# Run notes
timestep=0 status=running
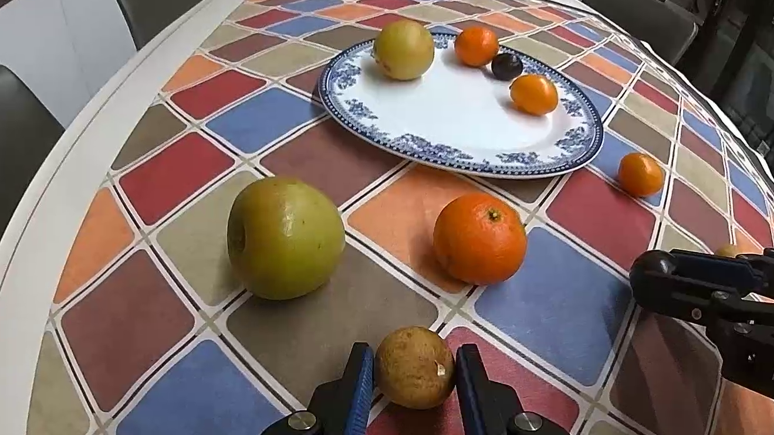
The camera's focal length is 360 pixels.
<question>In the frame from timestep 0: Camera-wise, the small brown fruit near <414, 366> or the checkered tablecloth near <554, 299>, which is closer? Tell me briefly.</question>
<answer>The closer one is the small brown fruit.</answer>
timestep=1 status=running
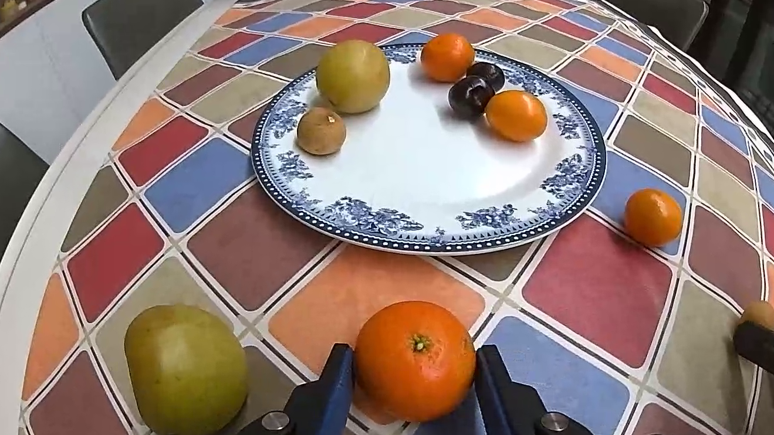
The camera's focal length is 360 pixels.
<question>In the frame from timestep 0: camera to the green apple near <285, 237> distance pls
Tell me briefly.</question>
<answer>It's about 11.7 centimetres away.</answer>
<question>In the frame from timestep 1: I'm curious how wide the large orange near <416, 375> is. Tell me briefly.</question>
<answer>I'd estimate 3.7 centimetres.</answer>
